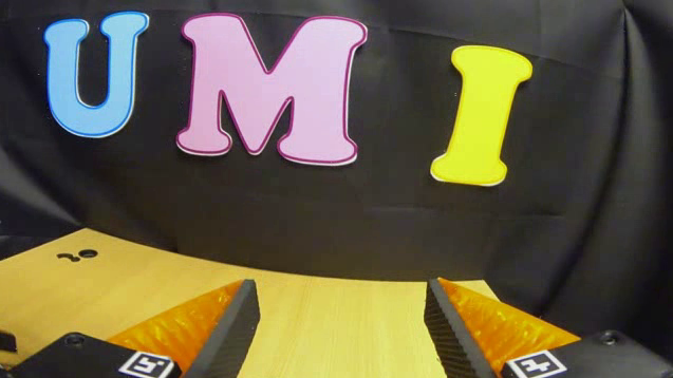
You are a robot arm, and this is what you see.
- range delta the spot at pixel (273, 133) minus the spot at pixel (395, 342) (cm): 10.8
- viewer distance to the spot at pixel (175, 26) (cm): 55.0
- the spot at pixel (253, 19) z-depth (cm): 54.7
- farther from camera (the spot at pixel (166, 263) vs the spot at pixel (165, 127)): spot at pixel (166, 263)
